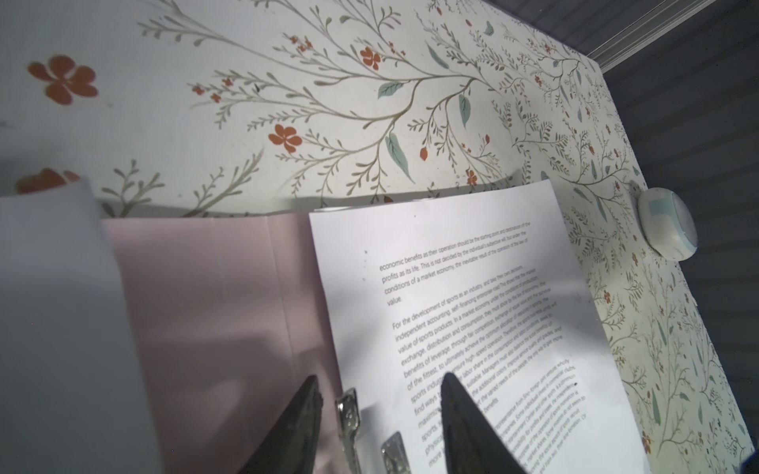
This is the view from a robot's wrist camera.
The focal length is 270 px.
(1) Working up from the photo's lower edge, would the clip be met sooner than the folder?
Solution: Yes
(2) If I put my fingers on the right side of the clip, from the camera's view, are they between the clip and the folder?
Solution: No
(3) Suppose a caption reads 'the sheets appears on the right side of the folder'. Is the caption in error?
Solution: No
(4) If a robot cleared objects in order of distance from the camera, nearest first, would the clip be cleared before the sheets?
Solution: Yes
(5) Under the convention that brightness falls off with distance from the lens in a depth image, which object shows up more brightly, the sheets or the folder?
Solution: The folder
